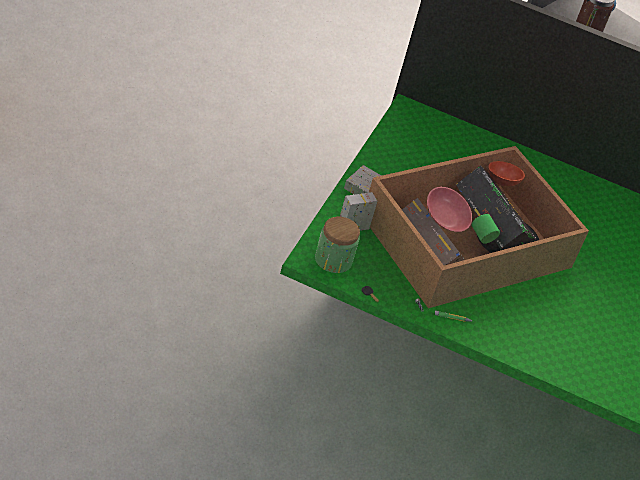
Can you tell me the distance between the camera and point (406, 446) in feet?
11.423

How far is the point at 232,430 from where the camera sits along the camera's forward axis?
3410 mm

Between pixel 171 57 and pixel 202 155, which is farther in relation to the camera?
pixel 171 57

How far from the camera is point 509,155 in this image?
3068mm

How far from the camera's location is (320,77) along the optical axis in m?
4.584

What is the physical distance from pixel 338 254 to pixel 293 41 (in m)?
2.079

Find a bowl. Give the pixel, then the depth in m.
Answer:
(449, 209), 2.911 m

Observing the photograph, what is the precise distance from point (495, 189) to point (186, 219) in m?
1.287

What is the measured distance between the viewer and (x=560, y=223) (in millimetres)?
2966

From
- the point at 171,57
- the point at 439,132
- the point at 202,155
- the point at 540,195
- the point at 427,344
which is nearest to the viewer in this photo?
the point at 540,195

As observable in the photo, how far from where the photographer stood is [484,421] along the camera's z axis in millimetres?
3596

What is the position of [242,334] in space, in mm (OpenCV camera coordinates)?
(-219, 268, 3656)

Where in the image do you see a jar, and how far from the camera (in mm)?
[337, 245], 2764 mm

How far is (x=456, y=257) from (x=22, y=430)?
124.1 centimetres

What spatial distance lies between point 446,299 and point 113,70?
6.522 ft

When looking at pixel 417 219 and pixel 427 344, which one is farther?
pixel 427 344

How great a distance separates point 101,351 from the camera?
138.43 inches

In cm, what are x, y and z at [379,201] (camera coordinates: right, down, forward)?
(13.3, -8.6, 288.7)

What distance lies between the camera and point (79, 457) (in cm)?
326.0
